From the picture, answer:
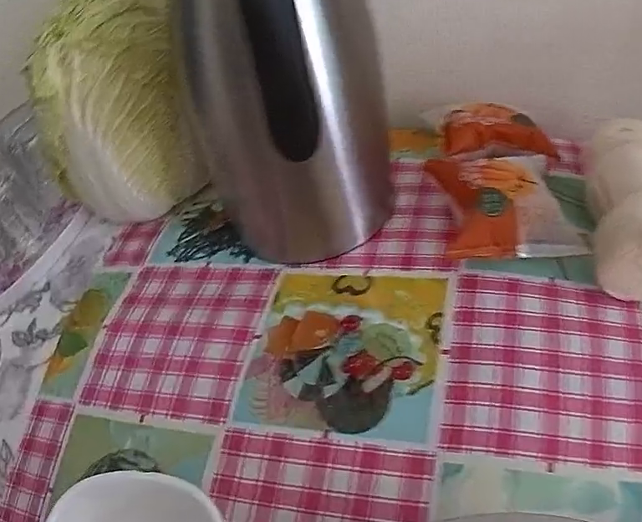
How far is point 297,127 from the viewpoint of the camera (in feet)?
0.77

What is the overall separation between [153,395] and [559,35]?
418mm

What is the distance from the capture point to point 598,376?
0.26 meters

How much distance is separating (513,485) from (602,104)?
1.177 ft

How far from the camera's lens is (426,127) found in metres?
0.45

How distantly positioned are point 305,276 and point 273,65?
6.76 inches

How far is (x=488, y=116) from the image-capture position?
1.216 feet

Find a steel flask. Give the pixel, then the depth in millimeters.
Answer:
[281,104], 226 millimeters

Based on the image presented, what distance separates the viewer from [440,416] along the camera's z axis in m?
0.26

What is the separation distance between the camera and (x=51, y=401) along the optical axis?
1.083 feet

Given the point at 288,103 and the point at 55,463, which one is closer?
the point at 288,103

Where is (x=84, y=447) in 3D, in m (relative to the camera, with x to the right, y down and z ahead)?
(-0.160, 0.110, 0.298)

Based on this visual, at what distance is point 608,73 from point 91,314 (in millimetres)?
471

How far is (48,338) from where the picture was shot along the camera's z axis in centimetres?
37.7

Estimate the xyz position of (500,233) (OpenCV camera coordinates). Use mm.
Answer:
(109, -20, 307)

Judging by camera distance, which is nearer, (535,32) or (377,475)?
(377,475)

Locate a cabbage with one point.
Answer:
[106,95]

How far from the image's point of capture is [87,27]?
28.6 cm

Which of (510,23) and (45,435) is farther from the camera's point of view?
(510,23)
